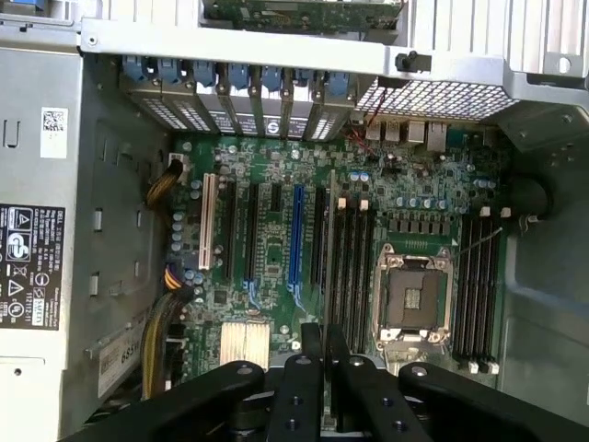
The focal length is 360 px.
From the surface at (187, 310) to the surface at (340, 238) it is 15.7 cm.
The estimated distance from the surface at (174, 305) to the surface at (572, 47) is 46.3 cm.
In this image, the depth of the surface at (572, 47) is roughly 37.4 cm.
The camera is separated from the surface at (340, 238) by 34.1 cm.
